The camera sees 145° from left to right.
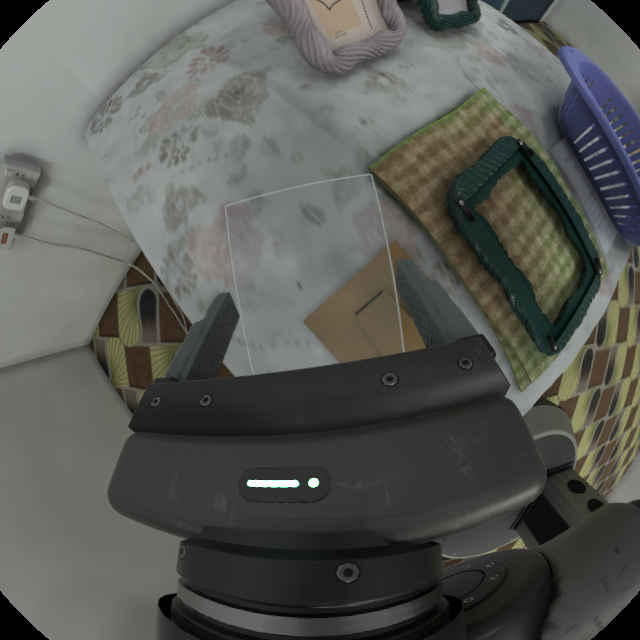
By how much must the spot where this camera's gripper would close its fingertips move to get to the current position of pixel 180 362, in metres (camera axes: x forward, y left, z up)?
(-0.051, 0.058, -0.038)

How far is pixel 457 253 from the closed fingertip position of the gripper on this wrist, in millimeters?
126

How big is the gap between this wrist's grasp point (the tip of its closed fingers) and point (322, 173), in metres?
0.12

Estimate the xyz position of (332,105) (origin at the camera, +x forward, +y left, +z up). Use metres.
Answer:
(0.185, -0.012, 0.210)

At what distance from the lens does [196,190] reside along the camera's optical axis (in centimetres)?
20.7

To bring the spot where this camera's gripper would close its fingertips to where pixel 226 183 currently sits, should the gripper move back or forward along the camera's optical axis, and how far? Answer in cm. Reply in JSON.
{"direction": "forward", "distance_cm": 5.2}

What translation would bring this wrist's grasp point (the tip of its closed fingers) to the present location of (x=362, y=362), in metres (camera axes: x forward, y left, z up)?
(-0.086, -0.016, -0.030)

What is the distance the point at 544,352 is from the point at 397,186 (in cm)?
19.8

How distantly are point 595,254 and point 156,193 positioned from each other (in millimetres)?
478

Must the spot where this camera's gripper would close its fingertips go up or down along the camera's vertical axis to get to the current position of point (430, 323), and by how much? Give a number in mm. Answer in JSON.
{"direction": "down", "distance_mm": 20}

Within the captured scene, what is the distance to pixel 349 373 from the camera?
0.06m

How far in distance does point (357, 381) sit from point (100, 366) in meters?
1.12

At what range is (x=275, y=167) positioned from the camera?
0.20m

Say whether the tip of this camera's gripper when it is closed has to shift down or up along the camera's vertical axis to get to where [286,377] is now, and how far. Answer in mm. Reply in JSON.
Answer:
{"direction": "down", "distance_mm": 34}

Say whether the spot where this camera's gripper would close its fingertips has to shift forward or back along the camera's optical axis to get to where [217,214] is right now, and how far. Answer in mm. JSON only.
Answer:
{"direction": "forward", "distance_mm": 56}

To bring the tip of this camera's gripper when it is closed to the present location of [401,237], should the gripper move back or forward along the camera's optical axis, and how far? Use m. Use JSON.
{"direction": "forward", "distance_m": 0.045}

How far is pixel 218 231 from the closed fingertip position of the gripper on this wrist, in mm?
123

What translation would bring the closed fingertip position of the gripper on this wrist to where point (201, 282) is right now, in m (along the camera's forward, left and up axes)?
(0.064, 0.105, 0.016)

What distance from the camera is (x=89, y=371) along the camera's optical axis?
2.184 ft

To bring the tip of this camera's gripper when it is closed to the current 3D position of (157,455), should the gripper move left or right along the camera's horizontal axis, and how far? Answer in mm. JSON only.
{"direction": "left", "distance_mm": 38}
